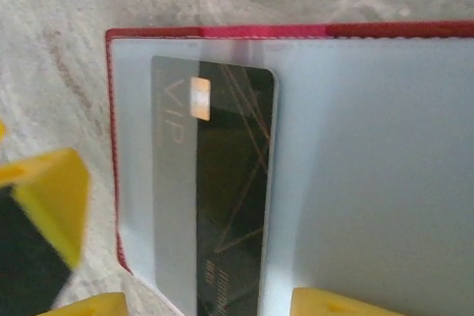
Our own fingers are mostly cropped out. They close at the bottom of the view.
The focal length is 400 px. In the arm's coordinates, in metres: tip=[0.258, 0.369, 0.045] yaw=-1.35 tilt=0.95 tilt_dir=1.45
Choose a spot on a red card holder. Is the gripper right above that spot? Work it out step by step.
Red card holder: pixel (114, 158)
Where the gripper would land: (267, 284)
Offset right in the picture ~ -0.094 m
Offset up in the picture ~ 0.022 m
Picture right, in the arm's axes = (cos(yaw), sin(yaw)) = (cos(-1.35), sin(-1.35)) = (0.219, -0.976)
Picture up, in the arm's axes = (-sin(yaw), cos(yaw)) = (0.976, 0.219)
Move = offset right * picture right + offset up * picture up = -0.094 * (0.219, -0.976) + 0.022 * (0.976, 0.219) = (0.001, 0.097) m
New position = tip + move = (0.258, 0.369) + (0.001, 0.097) = (0.259, 0.466) m
Distance to move = sqrt(0.001**2 + 0.097**2) = 0.097 m
Lined up (within 0.02 m)? 0.097 >= 0.02, so no
